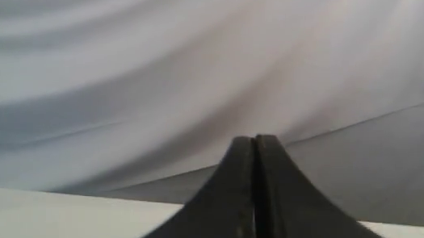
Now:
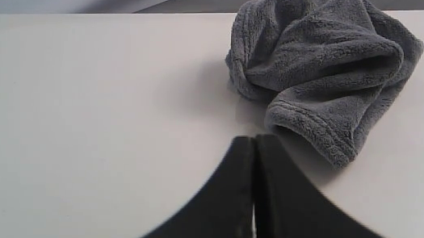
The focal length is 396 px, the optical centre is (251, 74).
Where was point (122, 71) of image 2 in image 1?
out of view
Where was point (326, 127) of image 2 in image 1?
out of view
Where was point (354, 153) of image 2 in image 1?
out of view
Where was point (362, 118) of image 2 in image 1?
out of view
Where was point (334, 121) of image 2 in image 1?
out of view
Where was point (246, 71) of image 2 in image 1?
out of view
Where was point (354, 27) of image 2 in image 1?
out of view
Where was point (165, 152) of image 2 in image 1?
out of view
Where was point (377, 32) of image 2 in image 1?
out of view
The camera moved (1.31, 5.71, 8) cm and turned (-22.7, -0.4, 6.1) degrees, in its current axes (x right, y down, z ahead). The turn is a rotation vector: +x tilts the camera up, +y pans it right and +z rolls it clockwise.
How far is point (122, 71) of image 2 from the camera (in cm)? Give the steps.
Same point in image 1: out of view, so can't triangulate
Depth ~ 53.1 cm
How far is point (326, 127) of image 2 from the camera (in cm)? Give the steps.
Same point in image 1: out of view, so can't triangulate
Depth ~ 34.6 cm
